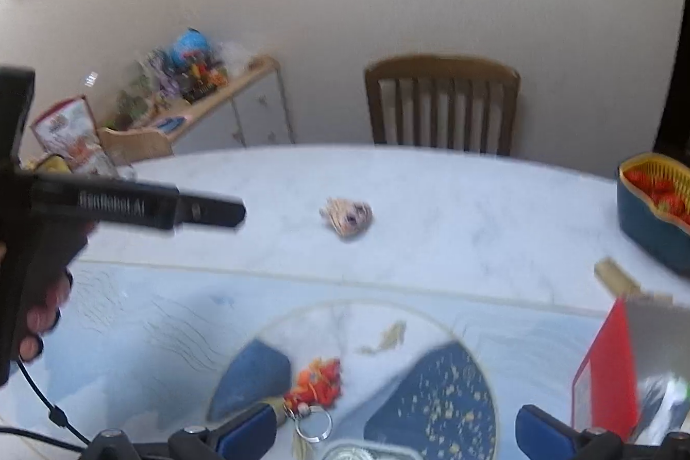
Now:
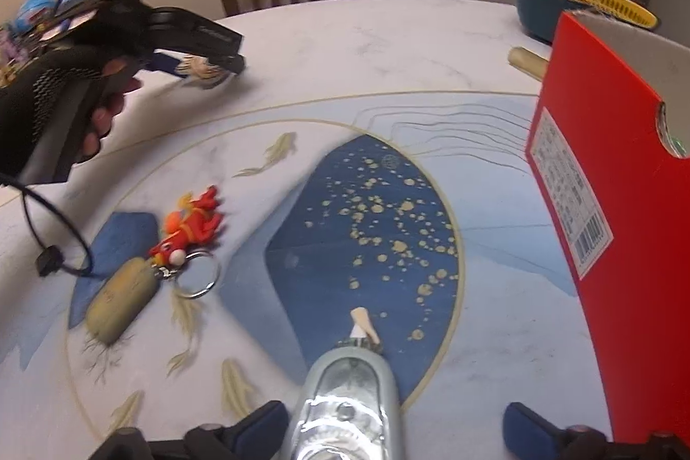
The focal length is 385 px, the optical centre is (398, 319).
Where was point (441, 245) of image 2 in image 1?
[482, 454]
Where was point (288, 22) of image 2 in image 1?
[422, 176]
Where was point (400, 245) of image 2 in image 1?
[455, 447]
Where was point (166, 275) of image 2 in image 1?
[292, 416]
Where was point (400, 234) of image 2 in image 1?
[458, 438]
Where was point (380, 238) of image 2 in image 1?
[444, 438]
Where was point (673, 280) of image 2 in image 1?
out of view
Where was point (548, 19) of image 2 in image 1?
[640, 226]
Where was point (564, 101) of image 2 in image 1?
[598, 365]
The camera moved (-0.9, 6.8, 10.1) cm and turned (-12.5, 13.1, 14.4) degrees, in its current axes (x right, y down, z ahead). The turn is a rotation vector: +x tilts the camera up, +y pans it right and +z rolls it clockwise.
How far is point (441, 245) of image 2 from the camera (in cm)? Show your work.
In image 1: (482, 454)
Lens distortion: too large to triangulate
Depth by eye ≈ 20.2 cm
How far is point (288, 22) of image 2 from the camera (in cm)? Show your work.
In image 1: (422, 176)
Lens distortion: too large to triangulate
Depth by eye ≈ 35.5 cm
